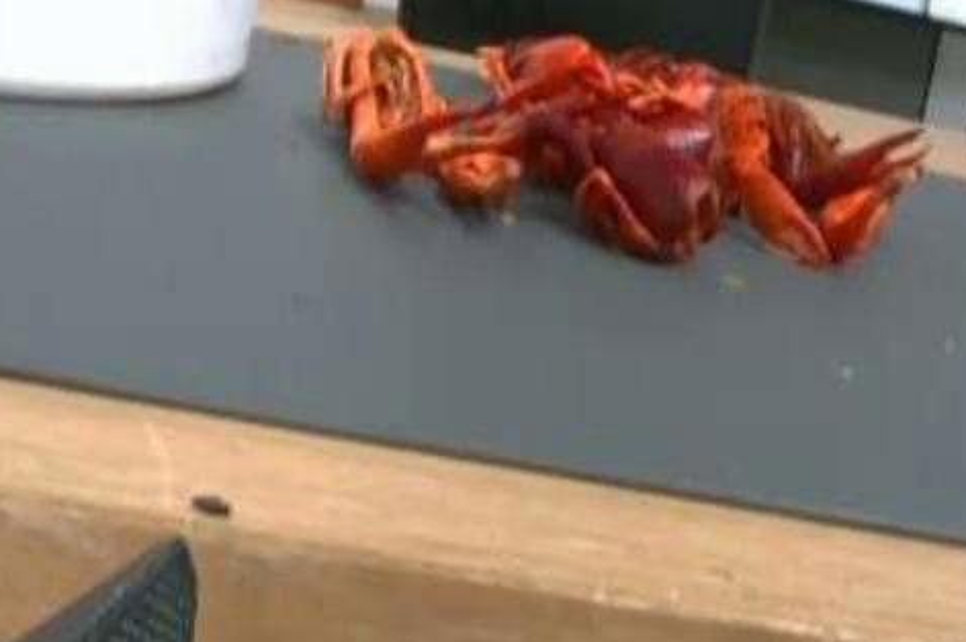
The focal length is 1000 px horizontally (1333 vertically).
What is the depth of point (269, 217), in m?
0.263
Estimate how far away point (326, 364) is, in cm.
19.4
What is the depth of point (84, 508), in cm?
14.3
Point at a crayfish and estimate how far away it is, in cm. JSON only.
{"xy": [660, 146], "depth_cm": 29.4}
